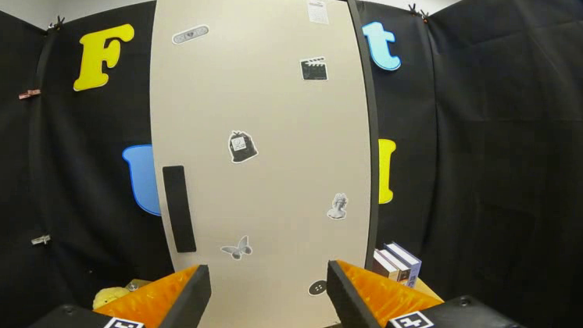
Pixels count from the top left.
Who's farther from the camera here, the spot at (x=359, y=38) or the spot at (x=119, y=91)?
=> the spot at (x=119, y=91)
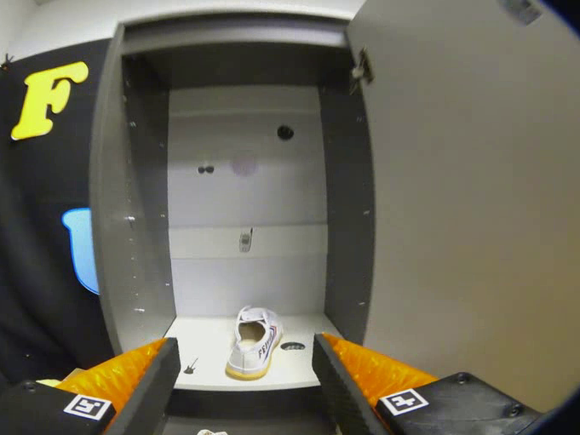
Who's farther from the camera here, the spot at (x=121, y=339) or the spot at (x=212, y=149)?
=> the spot at (x=212, y=149)
